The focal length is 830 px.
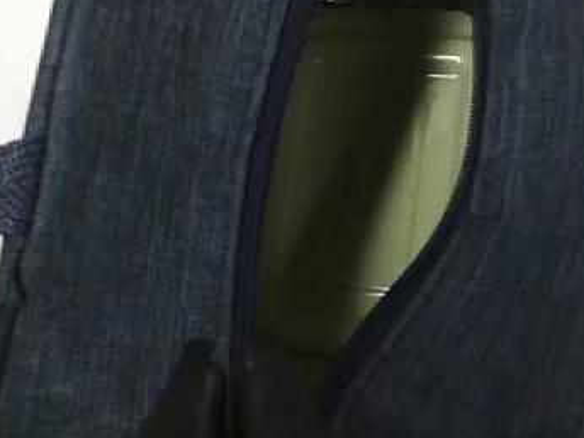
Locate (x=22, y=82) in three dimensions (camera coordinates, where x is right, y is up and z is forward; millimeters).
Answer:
(-123, 63, 375)

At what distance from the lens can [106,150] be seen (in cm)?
15.9

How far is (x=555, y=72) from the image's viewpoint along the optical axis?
155 millimetres

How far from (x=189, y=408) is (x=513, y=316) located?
3.27 inches

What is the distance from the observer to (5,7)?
38.4cm

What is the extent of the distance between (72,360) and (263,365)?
0.218ft

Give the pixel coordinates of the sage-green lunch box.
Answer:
(382, 170)

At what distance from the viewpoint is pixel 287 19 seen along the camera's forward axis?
0.162 m

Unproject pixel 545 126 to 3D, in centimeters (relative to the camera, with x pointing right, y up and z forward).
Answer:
(4.6, 1.7, 15.5)

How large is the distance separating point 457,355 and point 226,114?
64 millimetres

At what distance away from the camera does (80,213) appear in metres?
0.160

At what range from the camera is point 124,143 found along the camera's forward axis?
16.0 centimetres

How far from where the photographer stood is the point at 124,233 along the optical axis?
0.539 ft

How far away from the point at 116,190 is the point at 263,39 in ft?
0.135

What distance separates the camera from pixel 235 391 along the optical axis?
100 millimetres
